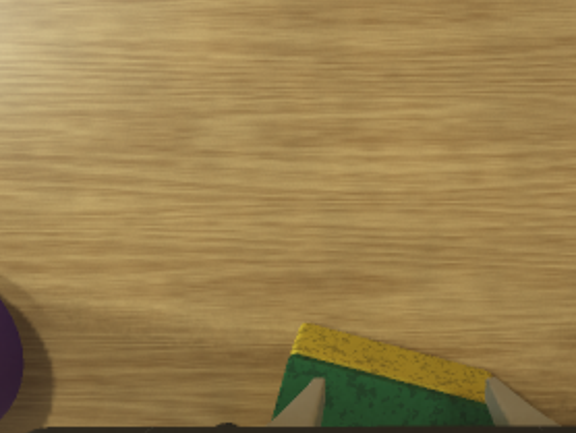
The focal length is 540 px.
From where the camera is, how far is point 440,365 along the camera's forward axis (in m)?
0.253

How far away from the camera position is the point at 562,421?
259mm

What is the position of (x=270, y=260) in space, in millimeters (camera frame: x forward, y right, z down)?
(267, -8, 21)

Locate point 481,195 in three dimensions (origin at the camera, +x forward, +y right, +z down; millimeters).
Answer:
(243, 91, -10)

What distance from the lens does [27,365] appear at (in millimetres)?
299

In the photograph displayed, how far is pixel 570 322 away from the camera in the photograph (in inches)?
9.77

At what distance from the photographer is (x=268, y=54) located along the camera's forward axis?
9.73 inches

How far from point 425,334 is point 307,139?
0.365 ft

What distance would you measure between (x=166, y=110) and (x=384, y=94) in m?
0.100

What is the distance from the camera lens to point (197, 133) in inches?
10.23

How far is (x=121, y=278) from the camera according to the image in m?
0.281

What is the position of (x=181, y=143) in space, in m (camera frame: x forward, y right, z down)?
(0.262, -0.048, -0.034)

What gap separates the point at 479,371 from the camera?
0.255 metres

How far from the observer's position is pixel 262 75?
0.249m
